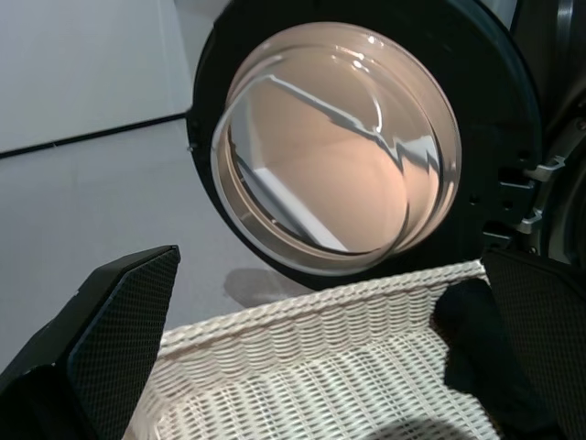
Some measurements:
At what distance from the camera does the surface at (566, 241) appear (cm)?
Roughly 38.6 cm.
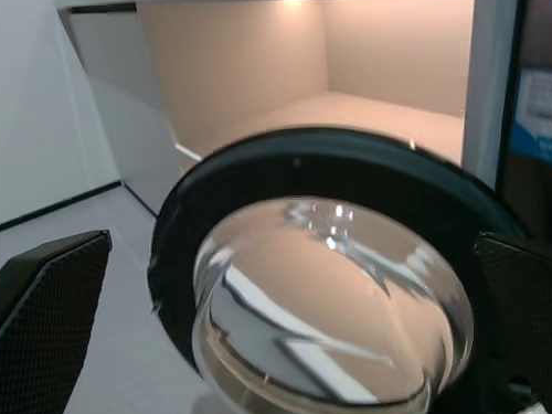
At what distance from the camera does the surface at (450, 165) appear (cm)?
Roughly 38.2 cm.
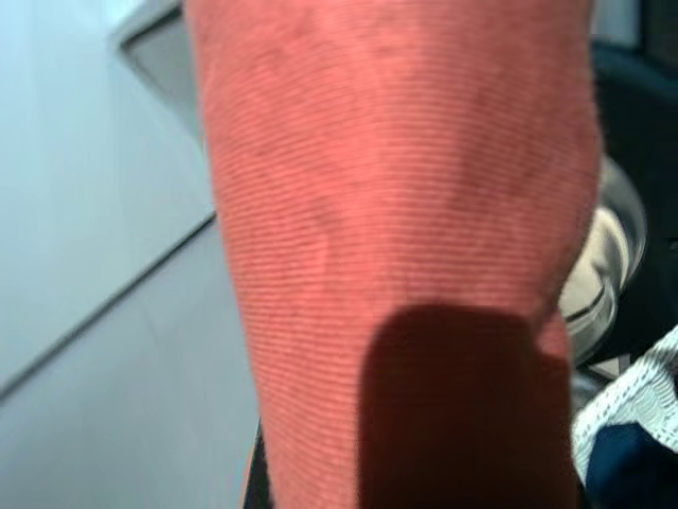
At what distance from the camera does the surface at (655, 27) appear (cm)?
Roughly 31.3 cm.
